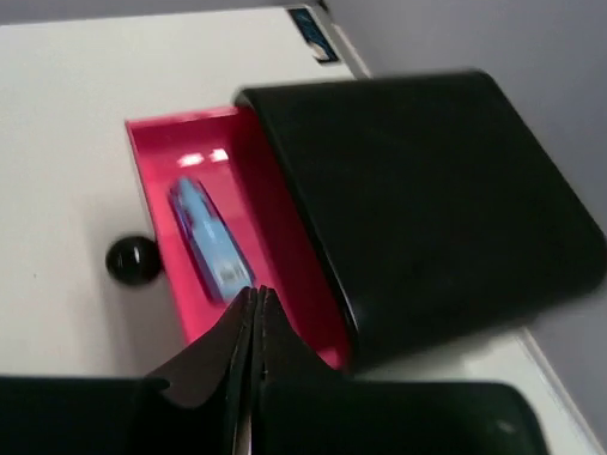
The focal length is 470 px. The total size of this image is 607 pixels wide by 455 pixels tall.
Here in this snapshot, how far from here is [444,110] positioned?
0.32 metres

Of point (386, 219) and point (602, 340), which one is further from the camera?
point (602, 340)

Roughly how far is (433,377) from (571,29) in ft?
1.03

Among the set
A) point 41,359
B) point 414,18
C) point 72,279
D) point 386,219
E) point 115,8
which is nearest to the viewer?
point 386,219

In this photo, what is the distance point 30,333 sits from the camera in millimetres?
345

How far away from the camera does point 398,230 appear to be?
0.26 m

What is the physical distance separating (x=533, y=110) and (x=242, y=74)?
0.31 metres

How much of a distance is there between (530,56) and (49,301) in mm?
463

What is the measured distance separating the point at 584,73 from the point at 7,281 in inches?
19.50

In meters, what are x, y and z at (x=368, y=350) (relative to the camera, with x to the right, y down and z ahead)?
(0.031, 0.060, 0.227)

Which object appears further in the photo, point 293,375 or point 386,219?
point 386,219

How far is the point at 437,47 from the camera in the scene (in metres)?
0.53

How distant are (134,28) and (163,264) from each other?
41.5 centimetres

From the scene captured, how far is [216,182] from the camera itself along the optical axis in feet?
1.01

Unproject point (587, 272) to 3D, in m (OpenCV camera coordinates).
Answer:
(0.170, 0.027, 0.287)

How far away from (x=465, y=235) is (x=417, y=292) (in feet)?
0.17

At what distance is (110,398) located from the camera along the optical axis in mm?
32

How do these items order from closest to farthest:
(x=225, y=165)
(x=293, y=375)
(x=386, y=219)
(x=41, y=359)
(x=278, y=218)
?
1. (x=293, y=375)
2. (x=386, y=219)
3. (x=278, y=218)
4. (x=225, y=165)
5. (x=41, y=359)

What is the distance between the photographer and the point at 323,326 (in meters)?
0.25

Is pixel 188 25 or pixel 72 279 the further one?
pixel 188 25

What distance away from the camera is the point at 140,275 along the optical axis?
0.24 m

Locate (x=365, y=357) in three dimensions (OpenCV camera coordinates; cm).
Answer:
(3.0, 6.3, 22.8)

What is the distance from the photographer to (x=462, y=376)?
433 mm
